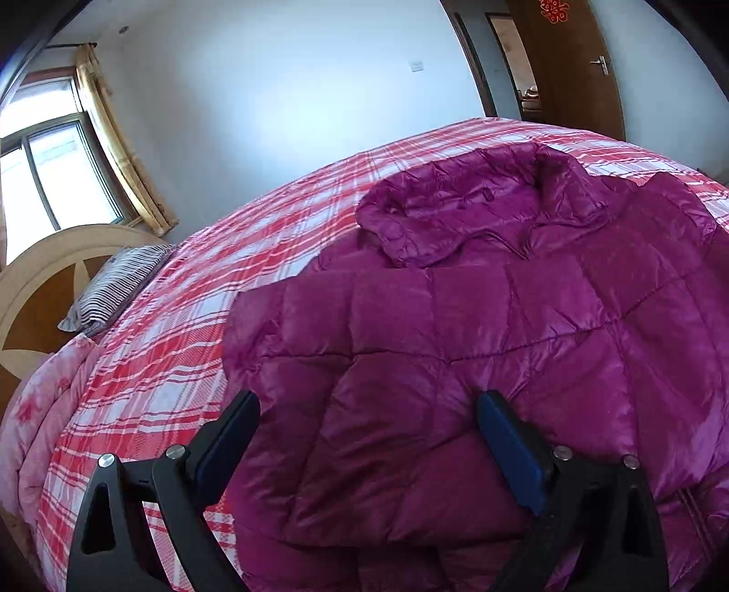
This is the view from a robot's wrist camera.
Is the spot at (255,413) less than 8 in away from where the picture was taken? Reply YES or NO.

YES

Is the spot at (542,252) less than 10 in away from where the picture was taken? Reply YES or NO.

YES

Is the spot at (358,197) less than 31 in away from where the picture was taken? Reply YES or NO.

YES

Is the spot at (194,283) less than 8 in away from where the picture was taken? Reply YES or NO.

NO

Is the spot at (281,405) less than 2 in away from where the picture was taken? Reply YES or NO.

NO

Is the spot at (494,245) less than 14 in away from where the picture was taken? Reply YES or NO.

YES

